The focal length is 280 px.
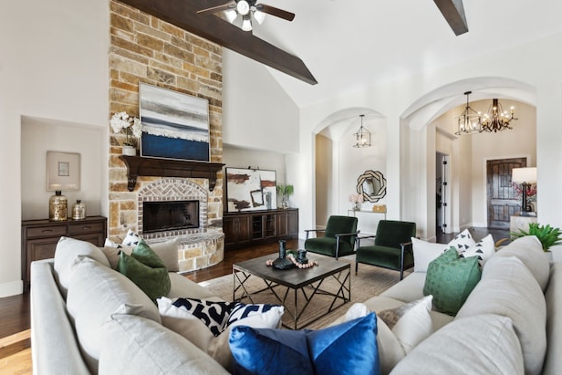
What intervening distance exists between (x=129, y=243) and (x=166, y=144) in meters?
2.31

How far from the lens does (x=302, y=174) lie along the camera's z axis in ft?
23.0

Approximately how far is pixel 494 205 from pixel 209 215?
8.63 meters

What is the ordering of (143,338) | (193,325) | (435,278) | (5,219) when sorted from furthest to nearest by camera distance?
(5,219) → (435,278) → (193,325) → (143,338)

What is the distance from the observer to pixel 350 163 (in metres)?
7.53

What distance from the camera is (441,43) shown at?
4350mm

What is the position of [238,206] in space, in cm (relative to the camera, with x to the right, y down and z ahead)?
(-92, 42, 620)

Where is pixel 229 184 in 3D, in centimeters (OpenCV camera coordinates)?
(-110, -6, 610)

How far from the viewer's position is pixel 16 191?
3.42m

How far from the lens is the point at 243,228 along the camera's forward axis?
19.6 feet

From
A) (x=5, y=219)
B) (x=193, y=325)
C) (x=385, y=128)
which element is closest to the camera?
(x=193, y=325)

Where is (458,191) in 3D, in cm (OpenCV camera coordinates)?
(503, 11, 806)

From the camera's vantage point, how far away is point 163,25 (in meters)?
4.53

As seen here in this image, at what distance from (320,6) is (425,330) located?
491 cm

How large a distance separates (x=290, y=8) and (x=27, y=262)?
17.1ft

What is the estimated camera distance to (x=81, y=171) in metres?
4.26

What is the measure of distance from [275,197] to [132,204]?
11.2 ft

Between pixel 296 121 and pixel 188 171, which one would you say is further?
pixel 296 121

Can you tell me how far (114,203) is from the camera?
403cm

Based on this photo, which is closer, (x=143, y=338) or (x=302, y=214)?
(x=143, y=338)

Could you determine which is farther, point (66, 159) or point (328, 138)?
point (328, 138)

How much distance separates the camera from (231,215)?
577cm

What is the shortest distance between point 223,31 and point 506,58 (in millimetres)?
4112
